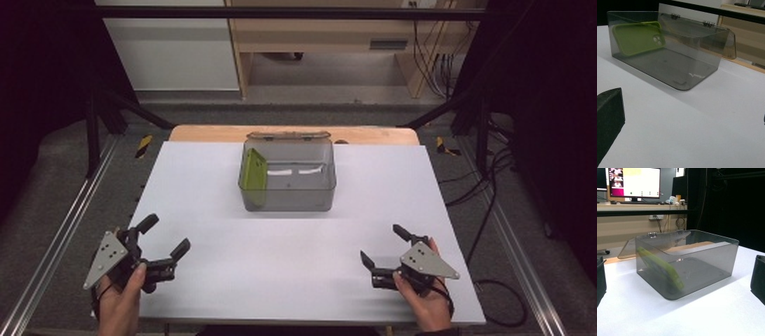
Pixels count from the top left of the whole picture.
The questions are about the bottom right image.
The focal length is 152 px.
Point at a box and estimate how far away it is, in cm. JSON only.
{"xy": [688, 262], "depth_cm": 29.1}
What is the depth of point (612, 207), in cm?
135.9
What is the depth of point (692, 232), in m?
0.51
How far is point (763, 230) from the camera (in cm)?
126.4
